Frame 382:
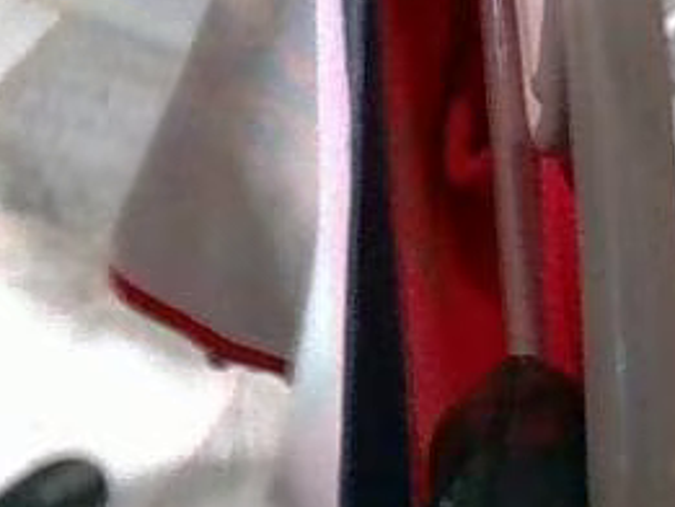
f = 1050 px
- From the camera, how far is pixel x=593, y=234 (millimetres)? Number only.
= 62
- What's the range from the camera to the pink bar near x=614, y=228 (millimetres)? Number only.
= 61
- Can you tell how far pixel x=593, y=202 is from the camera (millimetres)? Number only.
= 62
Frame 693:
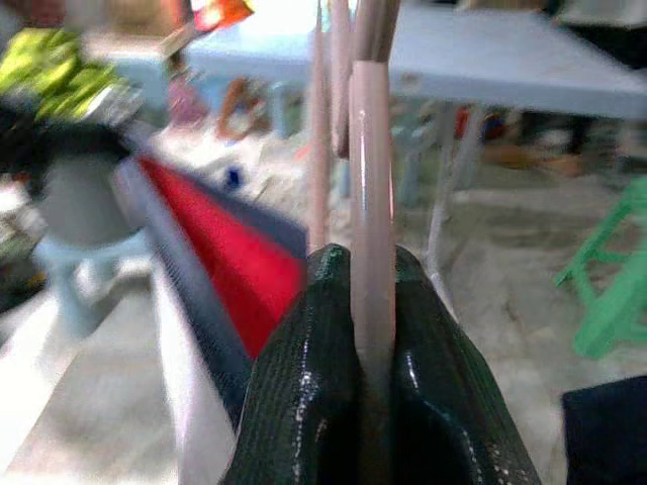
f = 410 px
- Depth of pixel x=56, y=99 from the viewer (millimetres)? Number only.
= 797
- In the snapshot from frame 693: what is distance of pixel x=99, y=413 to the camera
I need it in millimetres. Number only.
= 940
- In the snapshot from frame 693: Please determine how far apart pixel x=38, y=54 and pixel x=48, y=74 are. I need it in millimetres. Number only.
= 48
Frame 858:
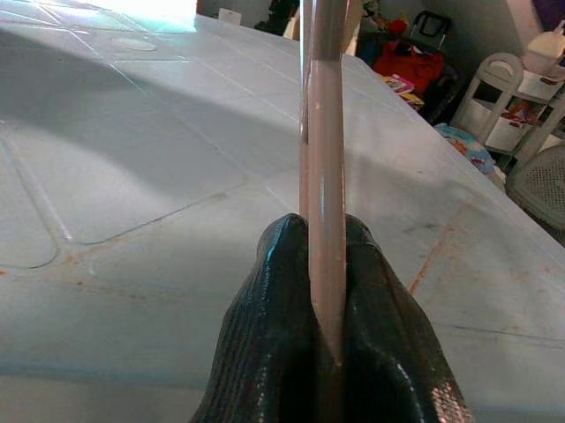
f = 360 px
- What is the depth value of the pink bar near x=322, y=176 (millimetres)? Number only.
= 75
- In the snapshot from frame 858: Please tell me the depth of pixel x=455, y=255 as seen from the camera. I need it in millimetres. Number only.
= 213
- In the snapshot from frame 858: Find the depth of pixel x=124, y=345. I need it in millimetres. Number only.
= 113
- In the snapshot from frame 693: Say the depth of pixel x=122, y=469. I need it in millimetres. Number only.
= 856
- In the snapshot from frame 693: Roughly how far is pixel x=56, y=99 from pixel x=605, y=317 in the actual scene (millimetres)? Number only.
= 1327
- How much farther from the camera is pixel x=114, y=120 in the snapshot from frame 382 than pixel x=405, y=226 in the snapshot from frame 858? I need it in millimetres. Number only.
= 840
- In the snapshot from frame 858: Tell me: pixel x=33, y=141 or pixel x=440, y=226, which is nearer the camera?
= pixel x=33, y=141
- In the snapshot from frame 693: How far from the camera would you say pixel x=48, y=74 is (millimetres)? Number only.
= 789
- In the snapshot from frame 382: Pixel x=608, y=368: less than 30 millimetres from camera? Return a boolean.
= false
